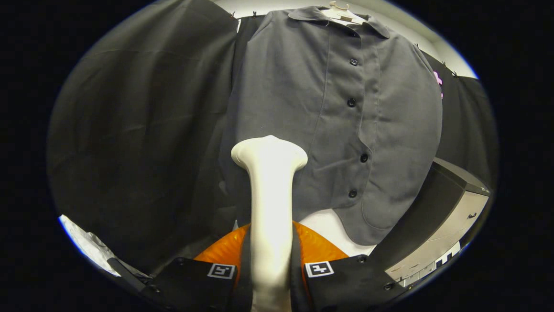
[request] Compute the norm of the vector from the spot at pixel (158, 163) to the white garment steamer @ (270, 193). Give it in centimeters. Tell me briefly.
[reply] Approximately 68.9 cm.
[request] How far is the black booth cloth @ (144, 140) to the spot at pixel (166, 128)? Give it in centimeters. Answer in a sentence.
[reply] It's about 13.0 cm.
[request] Work out how far the spot at pixel (179, 129) is from the spot at pixel (147, 129). Give it in centimeters. Tell me briefly.
[reply] Somewhere around 18.8 cm.
[request] Distance of the white garment steamer @ (270, 193) from the lens? Give it in centimeters. Tell me briefly.
[reply] 13.2 cm.
[request] How far away does the spot at pixel (378, 179) sit from the point where this was shot? Give it in centimeters. Tell me briefly.
[reply] Estimated at 23.8 cm.
[request] Is distance camera to the spot at pixel (147, 129) smaller than 75 cm? Reply YES or NO.
[reply] YES.
[request] Which has more distance from the camera: the black booth cloth @ (144, 140) or the spot at pixel (298, 188)? Answer in a sentence.
[reply] I'd go with the black booth cloth @ (144, 140).
[request] Does the spot at pixel (158, 163) or the spot at pixel (179, 129) sit farther from the camera? Tell me briefly.
[reply] The spot at pixel (179, 129), I'd say.
